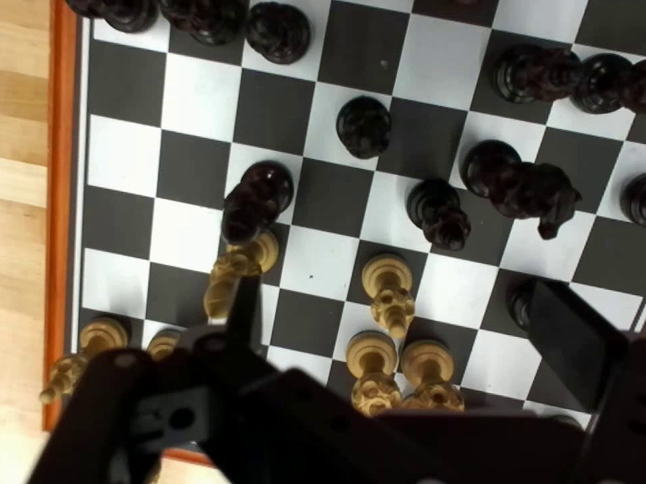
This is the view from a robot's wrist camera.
- Find the depth of the black knight at [524, 187]. Roughly is fine. Tell me briefly.
- Its depth is about 20 cm.
- How far is pixel [185, 235] from where the picture was taken? Roughly is fine. Tell me briefly.
- 29 cm, roughly.
- How far away does pixel [632, 399] sit from the point where this was shot? Roughly is fine. Tell me briefly.
- It's roughly 9 cm from the lens.
- How far back is pixel [482, 293] relative to pixel [110, 446], as seen by the camera? Roughly is fine. Tell me briefly.
- By about 20 cm.
- How much distance separates the camera from pixel [341, 312]? Roughly is fine. Tell me briefly.
- It's roughly 30 cm from the lens.
- Is pixel [523, 244] in excess of 50 cm from the lens? (Y/N)
- N.
- please estimate depth for pixel [384, 349]
Roughly is fine. Tell me briefly.
- I'd estimate 29 cm.
